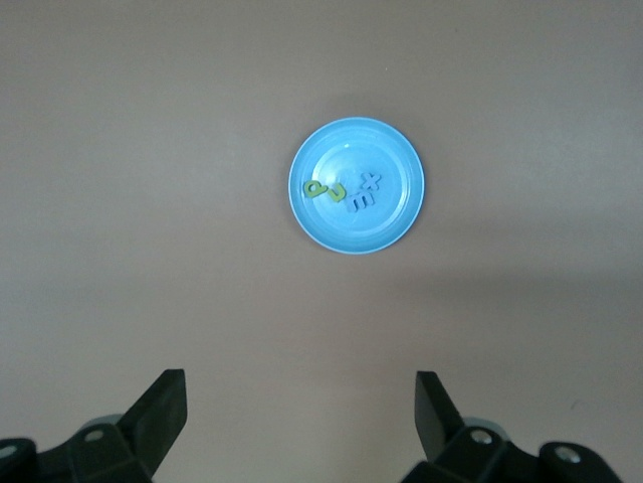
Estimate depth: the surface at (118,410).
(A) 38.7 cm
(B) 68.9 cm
(B)
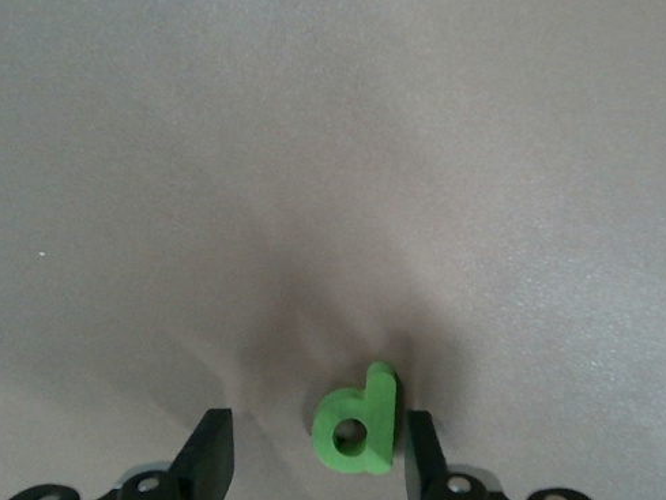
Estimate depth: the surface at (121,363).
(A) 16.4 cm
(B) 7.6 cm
(A)
